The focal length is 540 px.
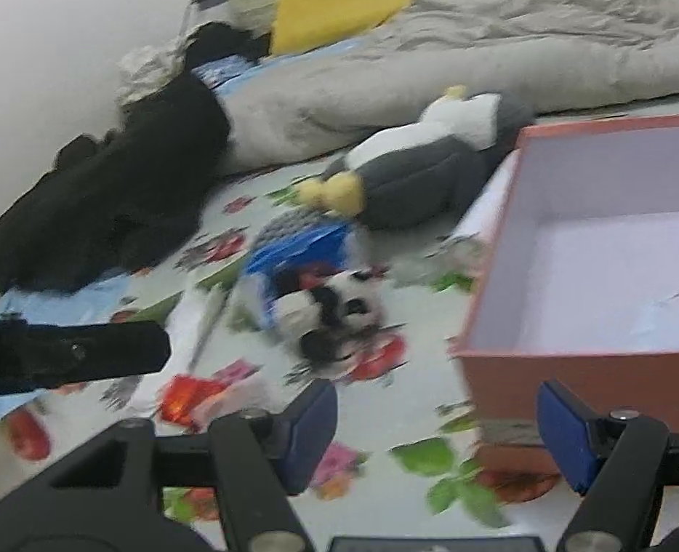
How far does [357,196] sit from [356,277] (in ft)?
0.343

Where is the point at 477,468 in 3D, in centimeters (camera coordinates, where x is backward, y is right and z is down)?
(-36.9, 9.7, 14.2)

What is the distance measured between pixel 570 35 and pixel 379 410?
820 mm

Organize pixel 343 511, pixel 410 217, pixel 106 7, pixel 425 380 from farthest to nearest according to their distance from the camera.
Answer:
1. pixel 106 7
2. pixel 410 217
3. pixel 425 380
4. pixel 343 511

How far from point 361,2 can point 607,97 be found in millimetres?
1305

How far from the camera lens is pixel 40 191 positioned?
0.936m

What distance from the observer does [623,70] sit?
719 mm

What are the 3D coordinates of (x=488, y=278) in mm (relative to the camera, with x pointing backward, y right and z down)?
(-373, 106, 2)

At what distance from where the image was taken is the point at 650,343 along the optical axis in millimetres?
376

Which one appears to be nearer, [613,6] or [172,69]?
[613,6]

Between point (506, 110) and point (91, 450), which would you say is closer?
point (91, 450)

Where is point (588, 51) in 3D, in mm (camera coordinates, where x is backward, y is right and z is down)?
(-752, 391, -368)

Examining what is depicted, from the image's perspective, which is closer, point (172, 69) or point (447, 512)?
point (447, 512)

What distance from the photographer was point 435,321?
52.1 centimetres

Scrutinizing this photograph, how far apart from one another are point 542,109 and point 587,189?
30.5cm

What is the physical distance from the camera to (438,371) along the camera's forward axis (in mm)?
465

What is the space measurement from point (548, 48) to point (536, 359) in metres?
0.692

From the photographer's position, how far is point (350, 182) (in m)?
0.583

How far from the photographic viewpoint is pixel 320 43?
5.884 ft

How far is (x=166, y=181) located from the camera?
0.860 meters

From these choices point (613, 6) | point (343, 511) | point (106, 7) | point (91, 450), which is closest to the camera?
point (91, 450)

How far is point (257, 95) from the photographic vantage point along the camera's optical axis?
1097 millimetres

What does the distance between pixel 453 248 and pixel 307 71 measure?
91.1 centimetres
